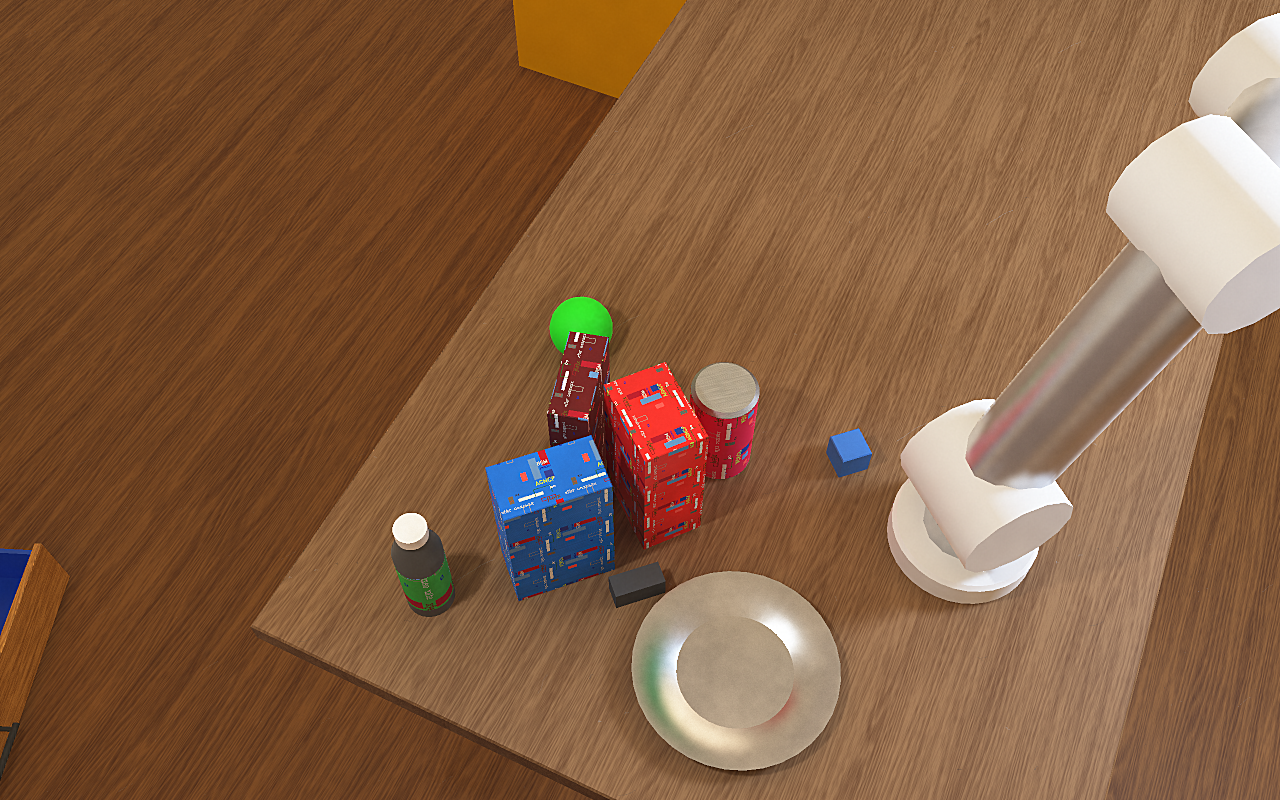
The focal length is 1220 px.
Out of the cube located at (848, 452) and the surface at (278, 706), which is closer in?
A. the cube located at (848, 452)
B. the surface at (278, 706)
A.
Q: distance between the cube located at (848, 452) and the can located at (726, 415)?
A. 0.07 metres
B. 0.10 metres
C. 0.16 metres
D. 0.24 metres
C.
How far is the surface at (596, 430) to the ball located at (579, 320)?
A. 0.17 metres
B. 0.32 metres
A.
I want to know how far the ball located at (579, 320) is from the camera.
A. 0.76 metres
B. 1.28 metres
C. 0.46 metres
B.
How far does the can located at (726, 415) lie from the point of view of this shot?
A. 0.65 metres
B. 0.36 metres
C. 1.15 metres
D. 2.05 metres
C.
